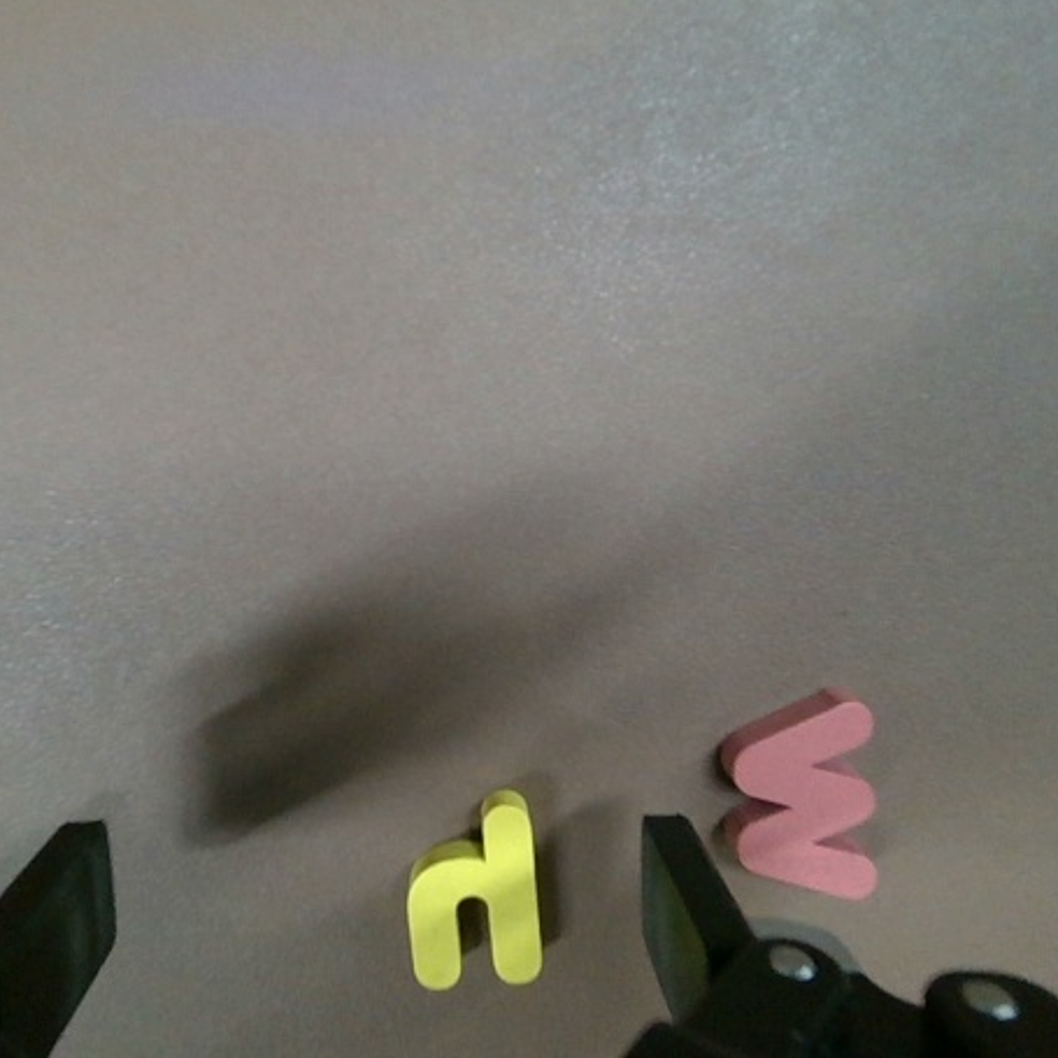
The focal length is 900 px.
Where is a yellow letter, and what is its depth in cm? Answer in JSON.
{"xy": [496, 873], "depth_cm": 15.8}
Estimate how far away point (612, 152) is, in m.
0.150
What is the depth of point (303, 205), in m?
0.152
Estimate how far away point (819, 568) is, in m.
0.157
